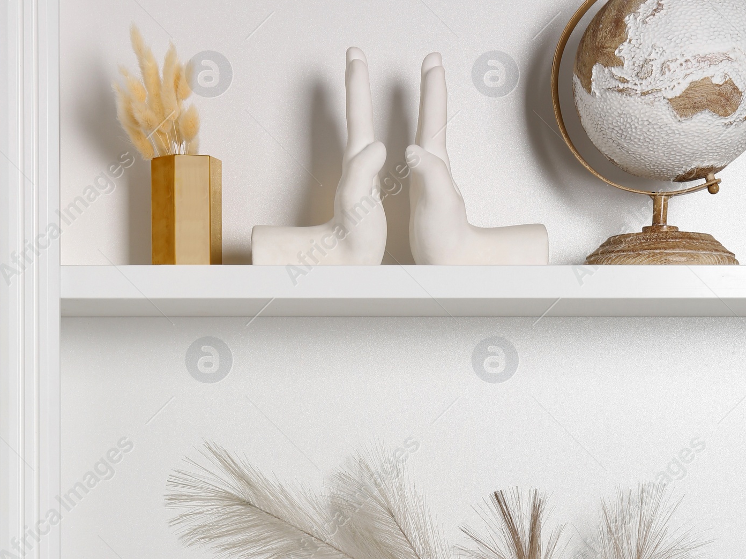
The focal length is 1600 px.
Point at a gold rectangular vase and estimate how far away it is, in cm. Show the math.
Position in the image: (186, 209)
Opposite edges: (185, 155), (187, 262)
Span in pixels = √((187 - 185)² + (262 - 155)²) = 107 px
True span ≈ 10.8 cm
Distance from the camera = focal length × true span / span in pixels = 1600 × 10.8 / 107 = 161.5 cm
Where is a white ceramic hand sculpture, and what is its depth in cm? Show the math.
Position in the image: (350, 198)
Opposite edges: (303, 275), (365, 59)
Span in pixels = √((365 - 303)² + (275 - 59)²) = 225 px
True span ≈ 22.6 cm
Distance from the camera = focal length × true span / span in pixels = 1600 × 22.6 / 225 = 160.7 cm
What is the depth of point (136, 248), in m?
1.74
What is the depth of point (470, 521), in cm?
174.7
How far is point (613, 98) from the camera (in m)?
1.59
